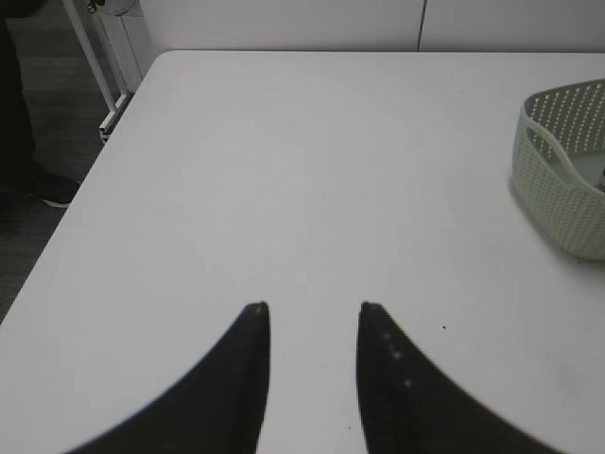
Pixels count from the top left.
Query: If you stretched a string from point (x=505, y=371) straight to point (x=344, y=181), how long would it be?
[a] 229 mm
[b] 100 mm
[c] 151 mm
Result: [a]
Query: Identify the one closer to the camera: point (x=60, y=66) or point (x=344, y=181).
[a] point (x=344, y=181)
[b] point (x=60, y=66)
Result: [a]
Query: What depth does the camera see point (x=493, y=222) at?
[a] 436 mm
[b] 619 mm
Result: [a]
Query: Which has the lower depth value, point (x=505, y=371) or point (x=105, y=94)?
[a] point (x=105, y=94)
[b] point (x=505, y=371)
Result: [b]
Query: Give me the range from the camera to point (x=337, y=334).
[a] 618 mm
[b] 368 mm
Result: [b]
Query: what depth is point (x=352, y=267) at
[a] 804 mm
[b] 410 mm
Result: [b]
